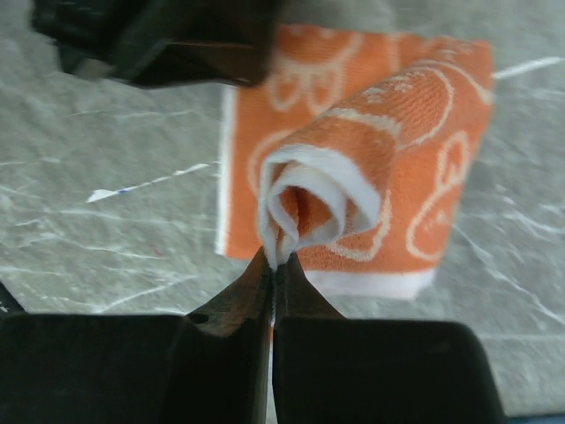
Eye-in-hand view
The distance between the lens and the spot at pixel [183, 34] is 11 cm.
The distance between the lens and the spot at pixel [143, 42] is 9 cm.
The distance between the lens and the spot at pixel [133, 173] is 22 cm.
